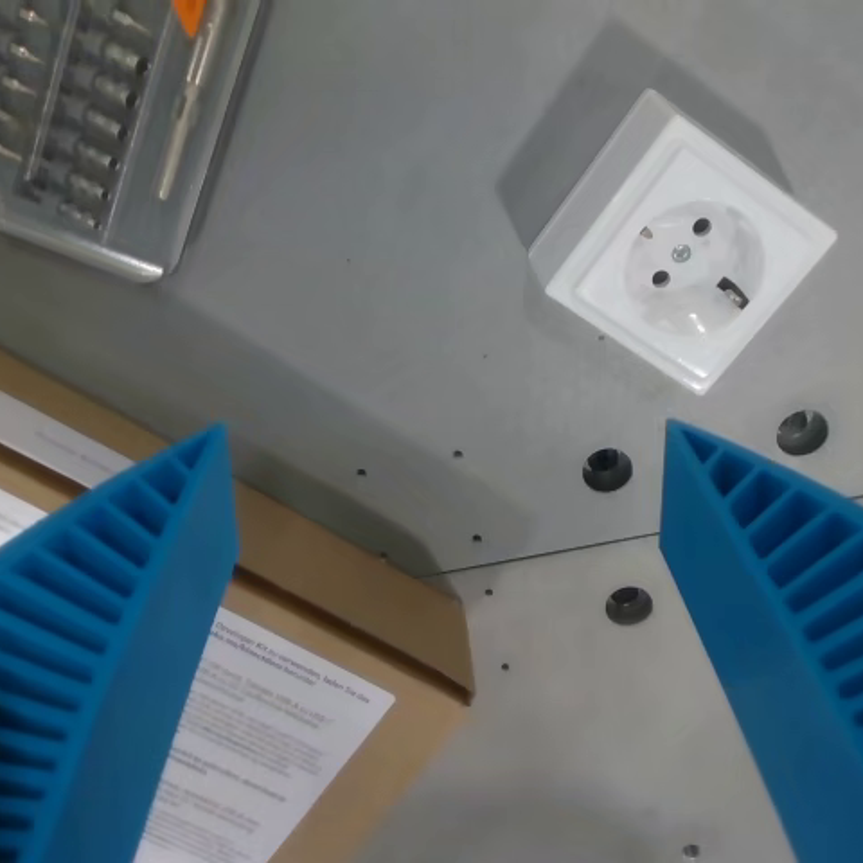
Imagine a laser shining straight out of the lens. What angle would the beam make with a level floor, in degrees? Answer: 64 deg.
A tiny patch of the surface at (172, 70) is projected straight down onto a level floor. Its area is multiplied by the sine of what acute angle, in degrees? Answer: 86 deg.
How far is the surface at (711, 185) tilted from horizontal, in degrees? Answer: 6 deg.
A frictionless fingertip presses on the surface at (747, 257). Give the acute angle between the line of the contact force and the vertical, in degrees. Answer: 58 deg.
